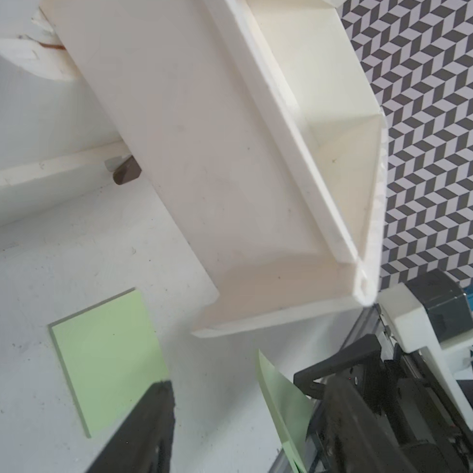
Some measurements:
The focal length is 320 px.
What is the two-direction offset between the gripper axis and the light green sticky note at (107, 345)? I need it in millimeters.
left by 104, down by 129
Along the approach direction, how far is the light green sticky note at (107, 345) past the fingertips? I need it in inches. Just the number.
4.9
